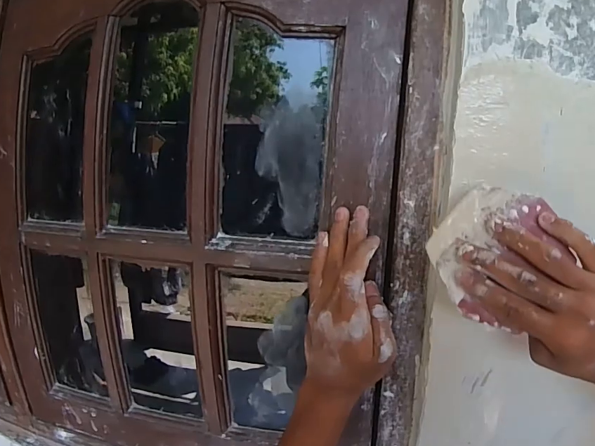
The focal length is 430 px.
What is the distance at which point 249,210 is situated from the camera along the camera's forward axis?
42.0cm

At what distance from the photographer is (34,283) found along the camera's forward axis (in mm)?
488

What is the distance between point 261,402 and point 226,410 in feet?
0.147

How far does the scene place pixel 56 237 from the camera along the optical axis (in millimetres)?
453

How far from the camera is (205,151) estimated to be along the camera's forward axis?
404 mm

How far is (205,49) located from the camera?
387 mm

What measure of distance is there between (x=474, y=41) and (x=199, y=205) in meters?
0.290

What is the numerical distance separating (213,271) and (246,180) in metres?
0.096

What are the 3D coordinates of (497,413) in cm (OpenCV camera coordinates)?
(19.1, 19.1, 36.4)

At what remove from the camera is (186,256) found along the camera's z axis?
43.0 centimetres

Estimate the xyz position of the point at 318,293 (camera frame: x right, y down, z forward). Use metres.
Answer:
(0.018, 0.062, 0.381)

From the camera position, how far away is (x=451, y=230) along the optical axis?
0.991ft

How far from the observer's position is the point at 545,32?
29.4 centimetres

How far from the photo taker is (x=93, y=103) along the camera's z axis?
0.417 meters

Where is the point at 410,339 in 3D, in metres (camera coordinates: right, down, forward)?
(0.107, 0.113, 0.397)

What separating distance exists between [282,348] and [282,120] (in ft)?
0.756
